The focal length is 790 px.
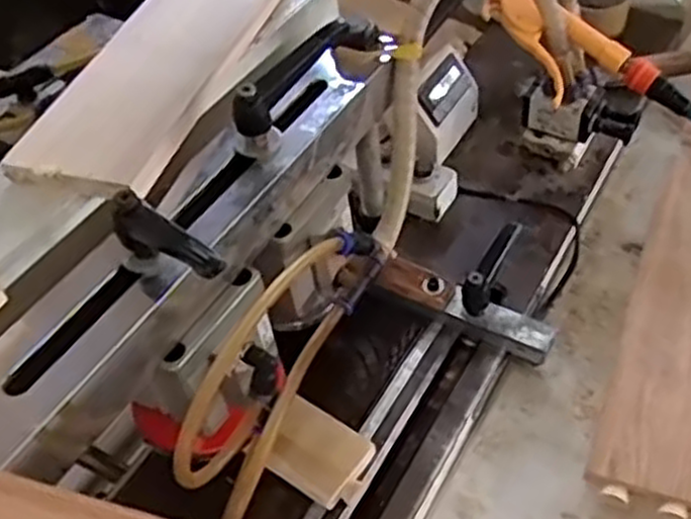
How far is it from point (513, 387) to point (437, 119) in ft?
0.846

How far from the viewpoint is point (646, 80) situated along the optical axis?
0.658 metres

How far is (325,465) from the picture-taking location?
0.550 metres

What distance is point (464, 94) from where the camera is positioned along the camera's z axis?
0.744 meters

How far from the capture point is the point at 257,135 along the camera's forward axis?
497 mm

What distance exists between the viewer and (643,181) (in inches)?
29.69

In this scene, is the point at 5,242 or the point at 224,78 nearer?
the point at 5,242

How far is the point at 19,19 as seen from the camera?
1950mm

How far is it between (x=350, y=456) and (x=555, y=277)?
0.245 metres

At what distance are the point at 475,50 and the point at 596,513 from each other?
53.7 cm

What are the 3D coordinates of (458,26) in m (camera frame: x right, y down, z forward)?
(0.129, -0.262, 0.873)

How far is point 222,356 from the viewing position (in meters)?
0.477

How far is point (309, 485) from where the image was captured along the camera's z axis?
54.7 centimetres

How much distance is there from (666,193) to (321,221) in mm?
384

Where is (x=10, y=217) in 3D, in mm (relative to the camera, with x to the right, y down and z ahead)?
(-182, -24, 479)

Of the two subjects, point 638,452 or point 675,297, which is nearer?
point 638,452

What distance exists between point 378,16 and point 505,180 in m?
0.329

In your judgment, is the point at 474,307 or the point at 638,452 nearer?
the point at 638,452

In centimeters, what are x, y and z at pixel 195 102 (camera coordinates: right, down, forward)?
(-9.0, -9.8, 51.4)

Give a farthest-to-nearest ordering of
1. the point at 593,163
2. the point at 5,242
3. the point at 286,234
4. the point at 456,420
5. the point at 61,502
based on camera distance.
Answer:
the point at 593,163 → the point at 456,420 → the point at 286,234 → the point at 5,242 → the point at 61,502

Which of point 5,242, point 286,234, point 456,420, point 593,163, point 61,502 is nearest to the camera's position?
point 61,502

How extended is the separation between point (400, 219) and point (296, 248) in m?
0.092

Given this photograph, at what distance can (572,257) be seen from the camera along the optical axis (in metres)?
0.686
